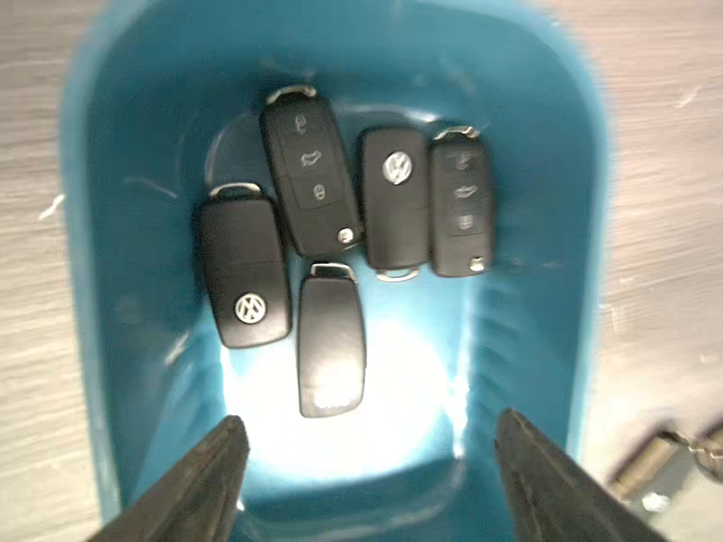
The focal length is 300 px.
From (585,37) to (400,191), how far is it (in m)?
0.14

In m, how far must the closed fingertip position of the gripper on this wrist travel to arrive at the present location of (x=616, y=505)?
0.06

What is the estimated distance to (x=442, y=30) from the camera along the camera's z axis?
0.304ft

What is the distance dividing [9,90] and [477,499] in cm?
28.2

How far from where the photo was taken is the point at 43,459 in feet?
0.48

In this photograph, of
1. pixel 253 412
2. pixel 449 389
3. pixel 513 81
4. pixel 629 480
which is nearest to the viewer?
pixel 513 81

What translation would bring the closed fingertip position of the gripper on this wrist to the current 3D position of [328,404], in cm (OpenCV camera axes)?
(-1.6, 1.0, 4.5)

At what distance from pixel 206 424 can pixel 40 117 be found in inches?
5.46

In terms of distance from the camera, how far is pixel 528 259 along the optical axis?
5.28 inches

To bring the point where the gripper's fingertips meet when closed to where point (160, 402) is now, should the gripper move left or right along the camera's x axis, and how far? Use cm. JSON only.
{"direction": "left", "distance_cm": 7.2}

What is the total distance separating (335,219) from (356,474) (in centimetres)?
13.7

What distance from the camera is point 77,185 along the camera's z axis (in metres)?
0.07

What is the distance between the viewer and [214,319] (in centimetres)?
12.8

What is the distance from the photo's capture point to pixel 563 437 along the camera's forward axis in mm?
124

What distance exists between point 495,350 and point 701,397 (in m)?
0.21

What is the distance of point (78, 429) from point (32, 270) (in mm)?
72

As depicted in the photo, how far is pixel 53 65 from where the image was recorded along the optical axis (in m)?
0.12

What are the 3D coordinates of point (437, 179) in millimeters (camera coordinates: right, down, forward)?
(34, -39, 135)

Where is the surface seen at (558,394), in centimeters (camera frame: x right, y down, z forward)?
(8.1, 4.7, 12.5)

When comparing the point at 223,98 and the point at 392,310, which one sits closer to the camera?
the point at 223,98

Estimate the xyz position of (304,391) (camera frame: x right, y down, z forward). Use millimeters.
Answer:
(-26, 50, 139)

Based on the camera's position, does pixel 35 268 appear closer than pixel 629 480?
Yes

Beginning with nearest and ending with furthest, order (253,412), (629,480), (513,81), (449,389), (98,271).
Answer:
(98,271)
(513,81)
(253,412)
(449,389)
(629,480)

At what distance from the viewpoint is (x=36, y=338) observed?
136 mm

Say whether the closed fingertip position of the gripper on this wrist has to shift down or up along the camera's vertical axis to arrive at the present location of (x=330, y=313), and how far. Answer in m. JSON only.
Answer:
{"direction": "up", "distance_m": 0.030}

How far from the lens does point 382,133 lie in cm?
12.7

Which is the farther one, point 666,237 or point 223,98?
point 666,237
